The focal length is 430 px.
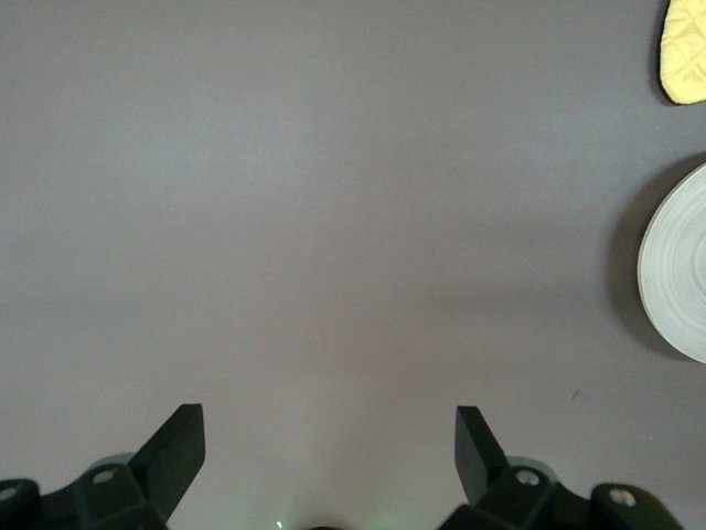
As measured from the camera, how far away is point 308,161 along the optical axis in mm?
590

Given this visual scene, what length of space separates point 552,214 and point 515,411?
0.30 metres

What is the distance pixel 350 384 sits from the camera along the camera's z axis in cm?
65.2

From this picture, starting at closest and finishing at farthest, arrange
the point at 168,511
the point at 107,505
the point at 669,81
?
the point at 107,505 < the point at 168,511 < the point at 669,81

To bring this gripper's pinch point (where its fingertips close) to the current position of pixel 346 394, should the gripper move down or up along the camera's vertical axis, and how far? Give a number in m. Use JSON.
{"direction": "down", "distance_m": 0.129}

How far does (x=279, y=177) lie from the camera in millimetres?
596

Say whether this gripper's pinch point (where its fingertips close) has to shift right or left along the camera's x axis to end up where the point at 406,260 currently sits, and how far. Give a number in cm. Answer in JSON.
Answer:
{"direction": "right", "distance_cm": 8.2}

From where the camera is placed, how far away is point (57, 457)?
0.70 metres

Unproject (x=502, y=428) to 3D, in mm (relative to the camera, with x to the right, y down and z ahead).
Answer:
(225, 245, 656)

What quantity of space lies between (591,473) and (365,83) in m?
0.68

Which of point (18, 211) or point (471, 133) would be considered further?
point (18, 211)

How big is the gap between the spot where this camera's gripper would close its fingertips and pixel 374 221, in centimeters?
45.8

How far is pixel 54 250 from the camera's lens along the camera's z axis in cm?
63.1

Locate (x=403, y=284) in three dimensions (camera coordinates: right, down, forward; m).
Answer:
(0.067, 0.021, 0.618)

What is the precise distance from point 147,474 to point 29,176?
675 millimetres

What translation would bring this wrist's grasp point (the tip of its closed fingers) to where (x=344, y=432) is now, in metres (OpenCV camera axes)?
(-0.008, 0.192, 0.504)

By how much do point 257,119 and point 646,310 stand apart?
0.59m

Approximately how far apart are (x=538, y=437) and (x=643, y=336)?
8.51 inches

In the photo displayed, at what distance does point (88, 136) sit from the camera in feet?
1.96

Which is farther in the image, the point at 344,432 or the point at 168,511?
the point at 344,432

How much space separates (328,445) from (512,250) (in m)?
0.41

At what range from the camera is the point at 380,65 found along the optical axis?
0.56m

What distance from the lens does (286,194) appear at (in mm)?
600

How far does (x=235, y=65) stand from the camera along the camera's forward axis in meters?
0.57

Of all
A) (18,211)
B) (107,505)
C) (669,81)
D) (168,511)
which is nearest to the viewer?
(107,505)

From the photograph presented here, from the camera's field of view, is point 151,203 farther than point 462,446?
Yes

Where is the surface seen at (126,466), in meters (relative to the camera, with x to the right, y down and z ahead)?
(-0.062, 0.053, 0.114)
